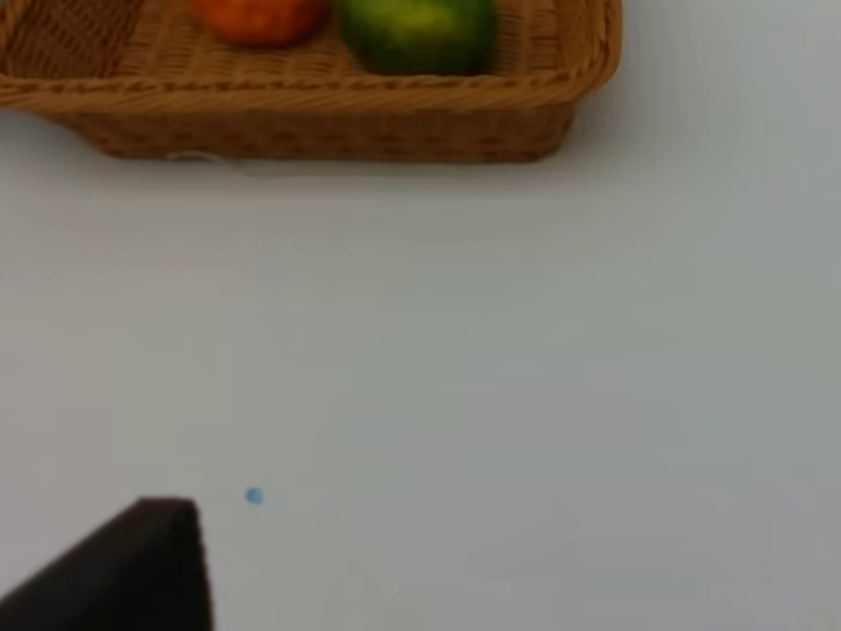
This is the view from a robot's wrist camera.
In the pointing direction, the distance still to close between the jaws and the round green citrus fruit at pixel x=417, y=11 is 43.3 centimetres.
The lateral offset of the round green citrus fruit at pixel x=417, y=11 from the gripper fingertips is 7.9 centimetres left.
